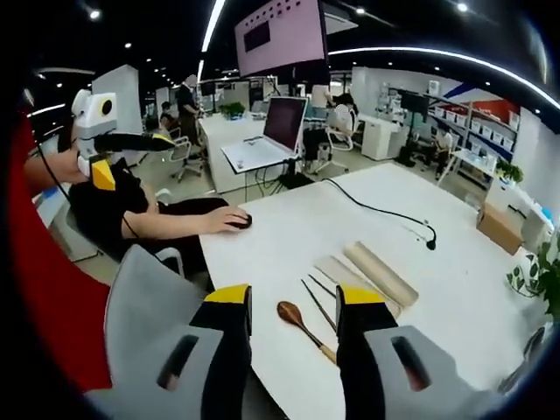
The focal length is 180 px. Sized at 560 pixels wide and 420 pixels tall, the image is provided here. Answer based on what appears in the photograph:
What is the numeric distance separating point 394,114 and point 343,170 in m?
2.80

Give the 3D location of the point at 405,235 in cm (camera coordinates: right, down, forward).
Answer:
(38.6, 10.2, 51.6)

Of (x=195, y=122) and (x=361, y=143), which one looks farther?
(x=361, y=143)

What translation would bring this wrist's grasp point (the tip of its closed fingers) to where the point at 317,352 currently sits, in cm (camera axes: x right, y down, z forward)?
(4.3, 21.7, 13.2)

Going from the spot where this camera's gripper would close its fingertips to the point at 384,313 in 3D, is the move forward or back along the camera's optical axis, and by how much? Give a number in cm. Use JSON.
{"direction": "back", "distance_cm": 6.2}

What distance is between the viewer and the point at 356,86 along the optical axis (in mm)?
4859

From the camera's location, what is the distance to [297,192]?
738mm

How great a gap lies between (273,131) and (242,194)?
156.1cm

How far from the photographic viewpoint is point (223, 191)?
2363 mm

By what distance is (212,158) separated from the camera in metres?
2.08

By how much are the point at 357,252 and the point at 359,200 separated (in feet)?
0.96

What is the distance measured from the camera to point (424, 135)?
3548 mm

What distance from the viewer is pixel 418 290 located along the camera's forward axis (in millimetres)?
344

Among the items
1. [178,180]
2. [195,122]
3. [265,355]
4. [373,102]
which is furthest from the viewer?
[373,102]

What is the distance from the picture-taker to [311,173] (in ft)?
9.49

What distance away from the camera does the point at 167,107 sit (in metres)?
3.44

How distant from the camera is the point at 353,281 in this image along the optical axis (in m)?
0.39

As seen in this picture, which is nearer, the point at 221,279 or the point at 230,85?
the point at 221,279

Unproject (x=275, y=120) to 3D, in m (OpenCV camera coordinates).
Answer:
(-0.064, -0.425, 0.862)

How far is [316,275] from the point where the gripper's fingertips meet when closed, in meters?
0.31

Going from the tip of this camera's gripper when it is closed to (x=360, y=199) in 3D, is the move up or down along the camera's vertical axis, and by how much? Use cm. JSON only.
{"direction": "up", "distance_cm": 7.5}

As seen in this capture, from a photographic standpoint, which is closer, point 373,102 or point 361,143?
point 361,143

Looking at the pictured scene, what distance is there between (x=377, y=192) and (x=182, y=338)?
828mm

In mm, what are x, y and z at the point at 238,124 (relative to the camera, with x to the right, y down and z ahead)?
(-685, -1111, 2336)

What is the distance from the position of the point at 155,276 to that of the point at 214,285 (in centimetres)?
14.5

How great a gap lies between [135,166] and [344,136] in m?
5.01

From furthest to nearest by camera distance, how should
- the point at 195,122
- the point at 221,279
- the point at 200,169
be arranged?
the point at 195,122 > the point at 200,169 > the point at 221,279
